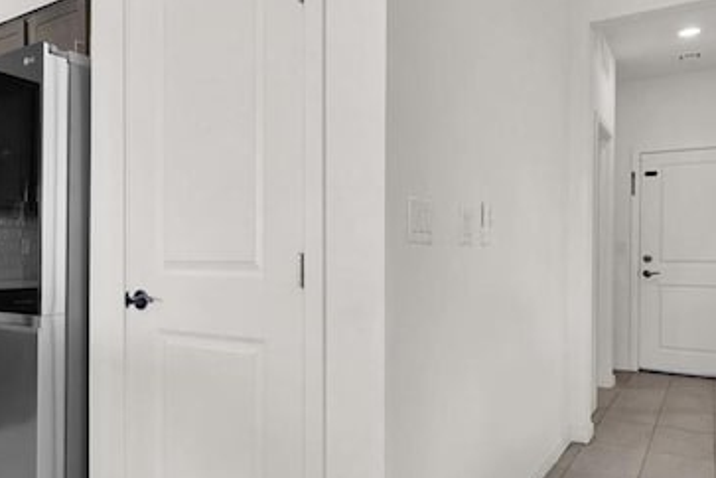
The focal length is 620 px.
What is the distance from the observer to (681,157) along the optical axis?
19.6 feet

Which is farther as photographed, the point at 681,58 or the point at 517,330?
the point at 681,58

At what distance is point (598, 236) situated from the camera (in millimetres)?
5142

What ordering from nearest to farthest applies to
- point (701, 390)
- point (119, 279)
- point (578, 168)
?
point (119, 279) → point (578, 168) → point (701, 390)

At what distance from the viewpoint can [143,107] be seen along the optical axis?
2015 millimetres

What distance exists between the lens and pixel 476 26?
222 cm

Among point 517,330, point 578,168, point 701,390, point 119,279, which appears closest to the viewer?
point 119,279

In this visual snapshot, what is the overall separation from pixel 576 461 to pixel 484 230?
178 cm

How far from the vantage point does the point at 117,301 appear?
2059 millimetres

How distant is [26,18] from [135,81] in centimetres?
179

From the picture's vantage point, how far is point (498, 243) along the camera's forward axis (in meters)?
2.48

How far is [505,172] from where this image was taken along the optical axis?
259 centimetres

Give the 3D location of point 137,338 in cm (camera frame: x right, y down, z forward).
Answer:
(-75, 34, 201)

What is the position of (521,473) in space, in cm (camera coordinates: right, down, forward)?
(68, 100, 278)

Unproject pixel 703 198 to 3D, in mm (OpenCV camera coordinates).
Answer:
(2962, -351, 5901)

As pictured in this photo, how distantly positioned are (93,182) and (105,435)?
0.90 metres

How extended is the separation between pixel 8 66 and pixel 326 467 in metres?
1.79

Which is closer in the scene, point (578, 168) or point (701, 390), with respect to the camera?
point (578, 168)

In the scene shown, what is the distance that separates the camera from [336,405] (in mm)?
1616

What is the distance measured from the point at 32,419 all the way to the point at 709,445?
3.60 metres

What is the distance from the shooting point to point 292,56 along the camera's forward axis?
1706mm

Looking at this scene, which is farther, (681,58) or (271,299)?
(681,58)

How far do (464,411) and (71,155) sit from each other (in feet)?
5.31
